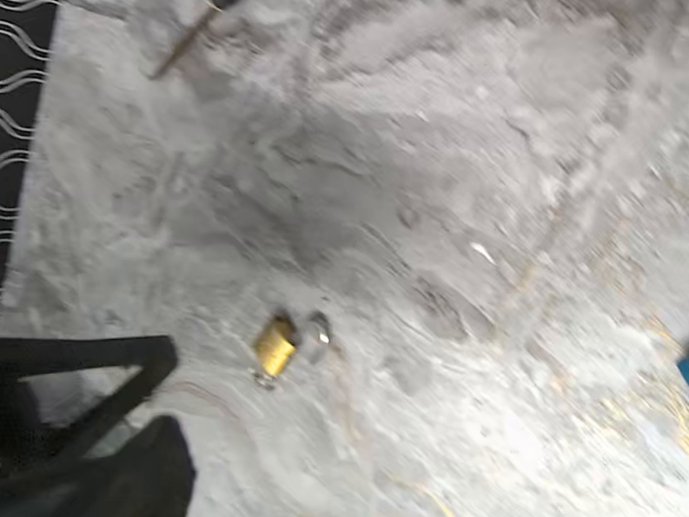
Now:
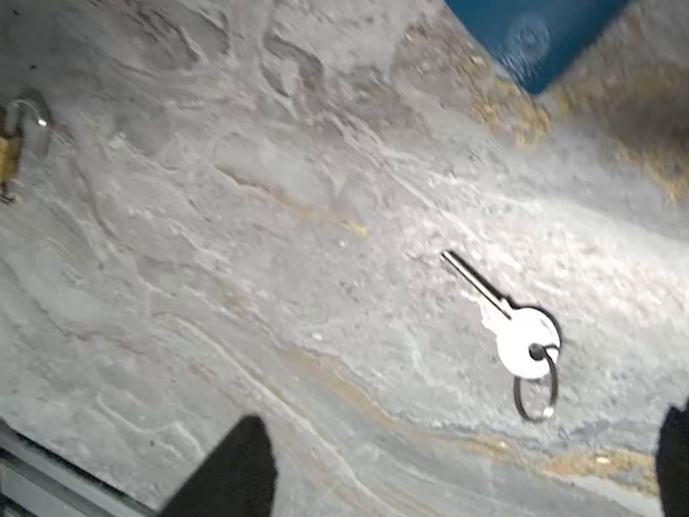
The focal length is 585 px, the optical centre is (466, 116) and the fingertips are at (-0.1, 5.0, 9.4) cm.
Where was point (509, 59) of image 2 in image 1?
out of view
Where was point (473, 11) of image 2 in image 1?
out of view
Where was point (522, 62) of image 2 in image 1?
out of view
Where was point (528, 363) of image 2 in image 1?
out of view
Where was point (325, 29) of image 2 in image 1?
[576, 351]
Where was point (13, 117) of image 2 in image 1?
[302, 331]
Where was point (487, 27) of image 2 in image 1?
out of view
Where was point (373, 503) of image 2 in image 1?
out of view
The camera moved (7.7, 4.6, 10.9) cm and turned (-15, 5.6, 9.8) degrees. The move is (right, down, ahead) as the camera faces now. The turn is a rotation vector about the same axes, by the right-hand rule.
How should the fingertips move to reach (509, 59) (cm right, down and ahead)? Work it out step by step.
Match in image 1: out of view, so can't triangulate
Estimated depth ~ 14.1 cm
Right of the camera = (x - centre x) * depth / focal length = (509 - 466) * 14.1 / 585 = 1.0 cm
Down from the camera = (y - centre y) * depth / focal length = (59 - 116) * 14.1 / 585 = -1.4 cm
From the fingertips = (right, down, depth) - fingertips = (1.0, -1.4, 14.1) - (-0.1, 5.0, 9.4) = (1.1, -6.4, 4.7) cm
Between the fingers? no
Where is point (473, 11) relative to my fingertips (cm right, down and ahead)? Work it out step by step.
Match in image 1: out of view, so can't triangulate
Estimated depth ~ 14.3 cm
Right of the camera ~ 0.2 cm
Down from the camera ~ -2.4 cm
From the fingertips = (right, down, depth) - fingertips = (0.2, -2.4, 14.3) - (-0.1, 5.0, 9.4) = (0.3, -7.4, 4.9) cm
Between the fingers? no
